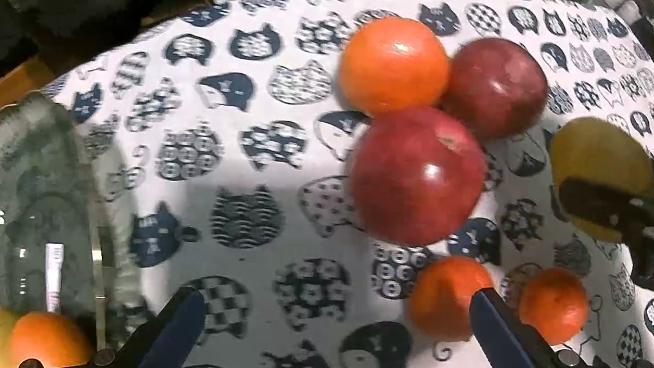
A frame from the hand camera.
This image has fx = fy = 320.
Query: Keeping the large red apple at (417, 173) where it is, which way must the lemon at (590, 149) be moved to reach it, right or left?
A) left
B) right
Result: A) left
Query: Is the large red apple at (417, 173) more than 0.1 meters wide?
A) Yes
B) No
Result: B) No
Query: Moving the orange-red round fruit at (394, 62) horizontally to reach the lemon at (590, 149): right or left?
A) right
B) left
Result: A) right
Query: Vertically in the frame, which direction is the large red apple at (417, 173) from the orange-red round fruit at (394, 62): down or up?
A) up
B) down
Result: B) down
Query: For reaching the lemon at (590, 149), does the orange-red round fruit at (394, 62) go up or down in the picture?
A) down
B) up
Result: A) down
